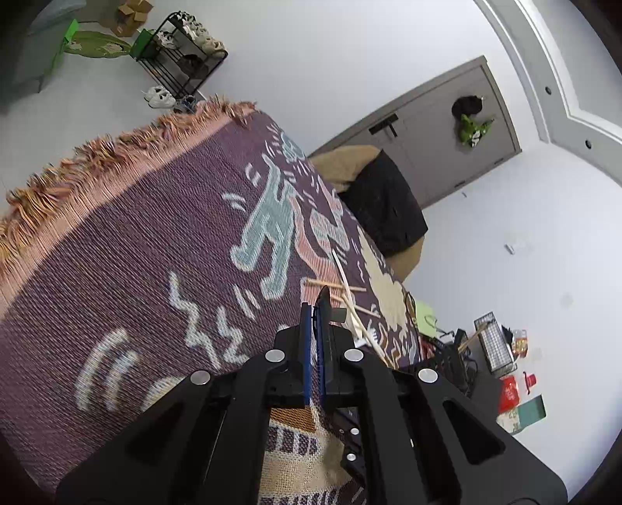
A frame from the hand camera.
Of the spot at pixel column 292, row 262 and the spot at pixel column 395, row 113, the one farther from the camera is the spot at pixel column 395, row 113.
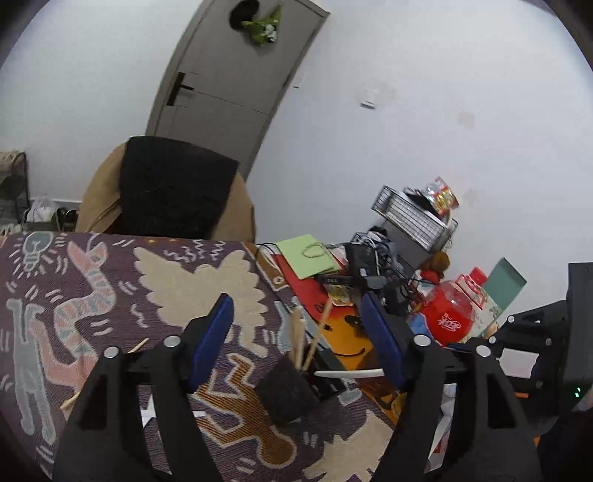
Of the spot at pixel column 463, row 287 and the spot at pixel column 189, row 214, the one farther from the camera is the spot at pixel column 189, row 214.
